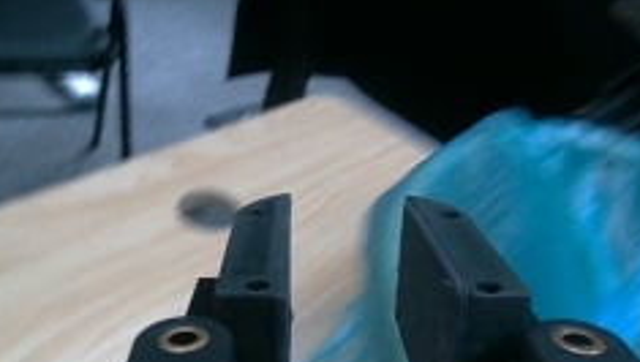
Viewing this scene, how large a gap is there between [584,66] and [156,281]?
1.075 m

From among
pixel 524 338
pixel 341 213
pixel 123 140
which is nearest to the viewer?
pixel 524 338

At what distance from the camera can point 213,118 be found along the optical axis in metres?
1.716

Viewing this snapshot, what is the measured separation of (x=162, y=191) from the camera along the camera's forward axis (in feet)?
1.527

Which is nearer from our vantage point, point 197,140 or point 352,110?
point 197,140

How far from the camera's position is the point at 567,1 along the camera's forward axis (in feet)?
3.910

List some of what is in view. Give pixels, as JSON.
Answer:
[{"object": "film", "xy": [586, 240]}]

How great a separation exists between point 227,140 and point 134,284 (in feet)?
0.651

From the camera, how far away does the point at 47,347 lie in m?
0.328

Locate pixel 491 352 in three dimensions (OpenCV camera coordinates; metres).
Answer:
(0.022, 0.022, 0.076)

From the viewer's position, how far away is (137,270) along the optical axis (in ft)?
1.286

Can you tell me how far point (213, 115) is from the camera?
5.659ft

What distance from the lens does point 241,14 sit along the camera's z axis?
4.830 feet

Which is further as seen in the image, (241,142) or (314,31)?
(314,31)

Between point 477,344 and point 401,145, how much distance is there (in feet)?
1.777

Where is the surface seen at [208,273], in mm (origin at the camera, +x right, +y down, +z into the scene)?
(-78, 65, 406)

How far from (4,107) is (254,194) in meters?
1.266

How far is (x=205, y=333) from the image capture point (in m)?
0.072
